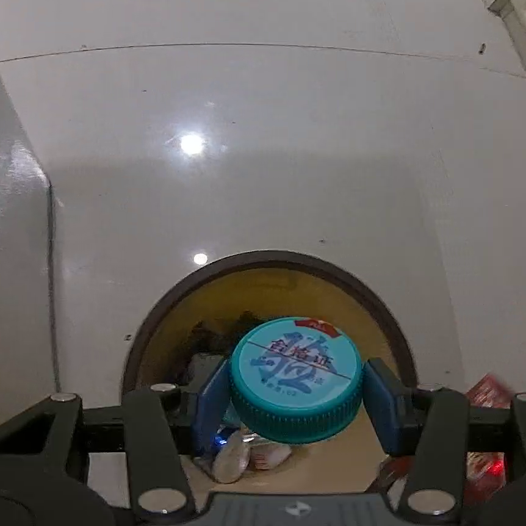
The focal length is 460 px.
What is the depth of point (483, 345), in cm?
71.3
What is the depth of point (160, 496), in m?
0.06
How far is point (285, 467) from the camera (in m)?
0.51
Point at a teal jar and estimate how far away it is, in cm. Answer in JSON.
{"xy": [295, 381], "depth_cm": 13.2}
